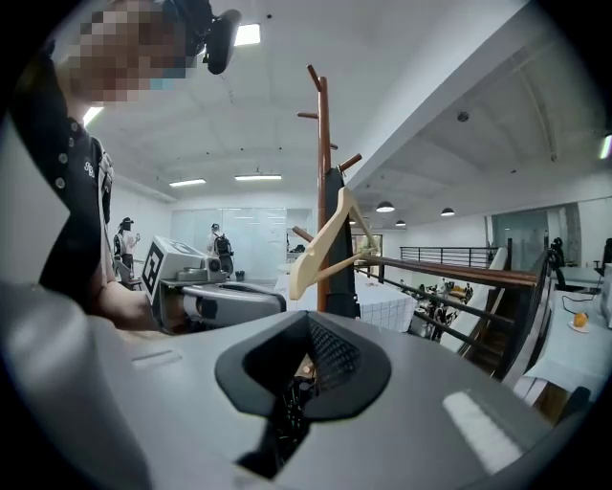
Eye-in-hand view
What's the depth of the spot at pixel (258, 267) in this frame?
428.7 centimetres
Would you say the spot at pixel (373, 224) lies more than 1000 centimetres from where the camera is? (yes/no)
no
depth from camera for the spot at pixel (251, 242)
433.6 centimetres
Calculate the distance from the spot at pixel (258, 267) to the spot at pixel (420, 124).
459.3 centimetres
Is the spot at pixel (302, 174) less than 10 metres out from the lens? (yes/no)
yes
